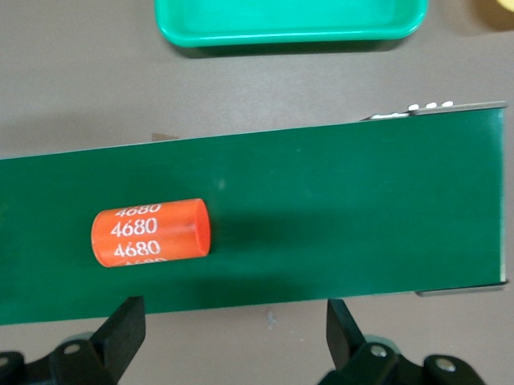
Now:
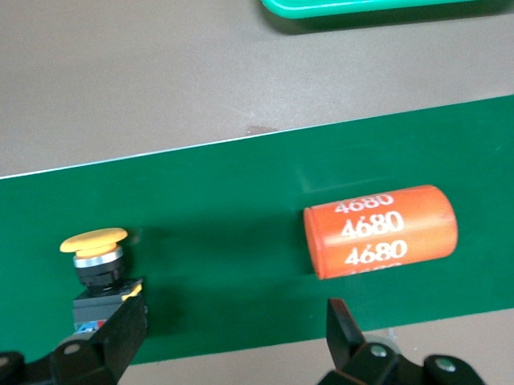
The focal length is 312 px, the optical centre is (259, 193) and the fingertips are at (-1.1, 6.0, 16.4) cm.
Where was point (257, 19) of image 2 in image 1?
[165, 44]
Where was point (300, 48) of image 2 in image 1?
[200, 70]
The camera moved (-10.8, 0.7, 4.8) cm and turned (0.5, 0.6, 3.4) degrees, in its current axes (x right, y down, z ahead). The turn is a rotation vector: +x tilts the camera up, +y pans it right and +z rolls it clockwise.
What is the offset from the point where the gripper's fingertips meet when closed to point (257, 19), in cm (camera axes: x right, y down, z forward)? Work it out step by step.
Match in image 1: (165, 44)
Lens distortion: small
Corrected for the turn = (165, 44) rotated by (-0.5, -0.6, -3.4) degrees = (153, 53)
Shift in x = 153 - 257 = -104 px
Pixels from centre = 153 - 259 = -106 px
Depth = (focal length * move right - pixels from centre * move ahead) / shift = (312 * (-10.8) - (-106) * 4.8) / (-104) = (-3369.6 - (-508.8)) / (-104) = -2860.8 / (-104) = 27.5 cm
Right of the camera ≈ -0.2 cm
Down from the camera ≈ -15.5 cm
From the fingertips = (right, down, depth) - fingertips = (-0.2, -15.5, 27.5) - (-1.1, 6.0, 16.4) = (0.9, -21.5, 11.1) cm
Between the fingers? no
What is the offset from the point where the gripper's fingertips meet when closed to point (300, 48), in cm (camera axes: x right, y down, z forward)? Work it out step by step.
Match in image 1: (200, 70)
Lens distortion: small
Corrected for the turn = (200, 70) rotated by (-0.5, -0.6, -3.4) degrees = (190, 77)
Shift in x = 190 - 300 = -110 px
Pixels from centre = 190 - 259 = -69 px
Depth = (focal length * move right - pixels from centre * move ahead) / shift = (312 * (-10.8) - (-69) * 4.8) / (-110) = (-3369.6 - (-331.2)) / (-110) = -3038.4 / (-110) = 27.6 cm
Right of the camera ≈ 3.7 cm
Down from the camera ≈ -13.0 cm
From the fingertips = (right, down, depth) - fingertips = (3.7, -13.0, 27.6) - (-1.1, 6.0, 16.4) = (4.8, -19.0, 11.2) cm
Between the fingers? no
